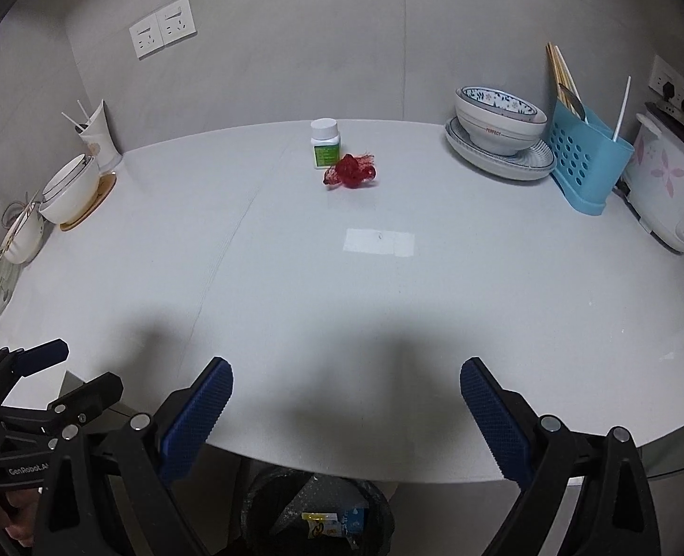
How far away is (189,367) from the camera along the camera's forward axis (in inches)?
9.24

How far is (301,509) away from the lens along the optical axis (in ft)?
1.50

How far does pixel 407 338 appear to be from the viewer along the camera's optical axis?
23.8 cm

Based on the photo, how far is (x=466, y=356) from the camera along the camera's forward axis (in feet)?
0.73

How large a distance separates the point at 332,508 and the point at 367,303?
537 millimetres

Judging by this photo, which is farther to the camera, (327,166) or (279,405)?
(327,166)

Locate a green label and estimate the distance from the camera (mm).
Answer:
(326, 145), 361 mm

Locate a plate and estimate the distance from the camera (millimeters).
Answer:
(479, 155), 338 millimeters

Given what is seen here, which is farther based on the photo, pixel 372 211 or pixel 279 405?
pixel 372 211

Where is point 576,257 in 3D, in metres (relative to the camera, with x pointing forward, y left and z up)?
(0.272, -0.288, 0.026)

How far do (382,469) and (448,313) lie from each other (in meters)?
0.14

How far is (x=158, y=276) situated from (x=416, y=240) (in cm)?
30.4

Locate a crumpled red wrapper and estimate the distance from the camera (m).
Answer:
[352, 171], 0.342 m

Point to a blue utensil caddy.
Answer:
(588, 164)

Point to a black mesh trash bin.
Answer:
(319, 518)

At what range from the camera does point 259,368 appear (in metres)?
0.23

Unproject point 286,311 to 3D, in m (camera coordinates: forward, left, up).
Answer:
(0.262, 0.051, -0.031)

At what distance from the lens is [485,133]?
1.106 ft

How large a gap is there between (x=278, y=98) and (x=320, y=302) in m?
0.43

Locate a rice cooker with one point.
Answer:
[672,187]

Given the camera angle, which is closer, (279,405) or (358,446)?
(358,446)

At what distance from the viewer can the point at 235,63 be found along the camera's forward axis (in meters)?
0.41

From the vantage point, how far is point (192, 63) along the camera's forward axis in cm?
40.1
